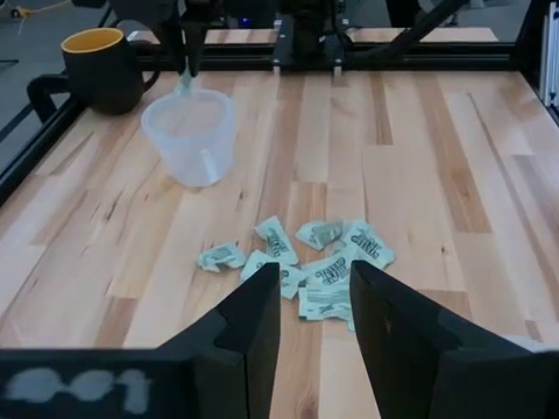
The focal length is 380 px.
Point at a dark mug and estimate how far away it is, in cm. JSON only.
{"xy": [107, 85], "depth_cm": 55.0}
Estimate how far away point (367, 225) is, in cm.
41.1
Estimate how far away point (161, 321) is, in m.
0.345
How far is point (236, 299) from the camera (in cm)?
7.9
